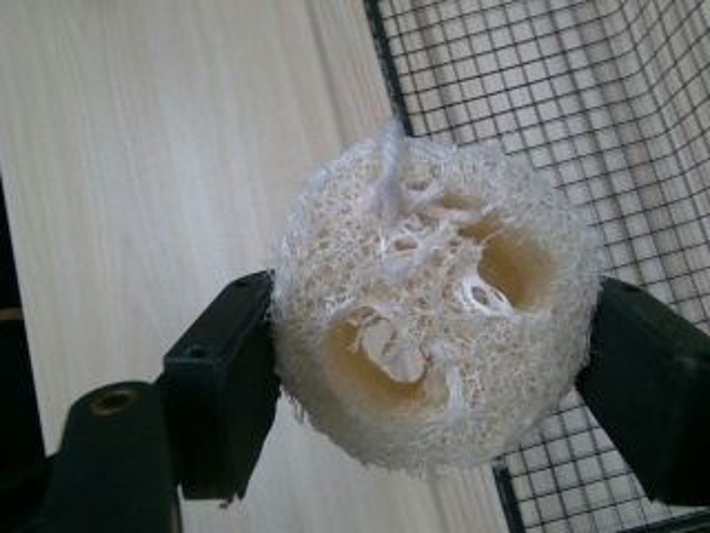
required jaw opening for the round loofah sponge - 5 cm
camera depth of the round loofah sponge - 7 cm
